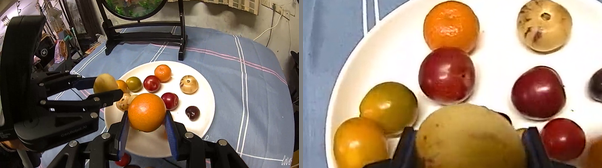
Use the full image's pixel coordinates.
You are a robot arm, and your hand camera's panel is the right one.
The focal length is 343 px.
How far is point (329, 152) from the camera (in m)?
0.214
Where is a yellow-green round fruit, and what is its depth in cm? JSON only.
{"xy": [472, 160], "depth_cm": 9.6}
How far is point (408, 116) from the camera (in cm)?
23.0
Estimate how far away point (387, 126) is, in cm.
22.3
